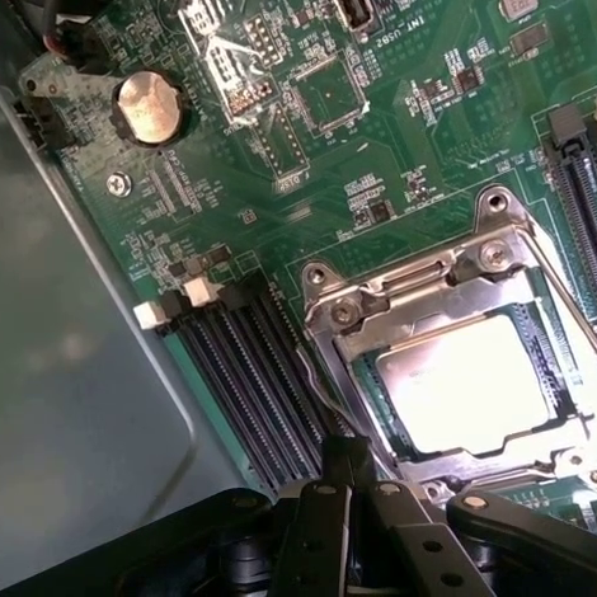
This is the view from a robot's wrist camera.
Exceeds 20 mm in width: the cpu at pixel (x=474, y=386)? yes
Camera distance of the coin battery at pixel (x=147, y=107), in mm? Looks like 145 mm.
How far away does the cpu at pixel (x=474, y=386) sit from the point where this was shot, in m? Looks like 0.149 m.
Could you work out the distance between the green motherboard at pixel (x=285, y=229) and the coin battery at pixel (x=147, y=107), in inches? roughly 2.1 in
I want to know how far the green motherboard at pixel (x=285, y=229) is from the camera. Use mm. Roughly 154 mm from the viewpoint.
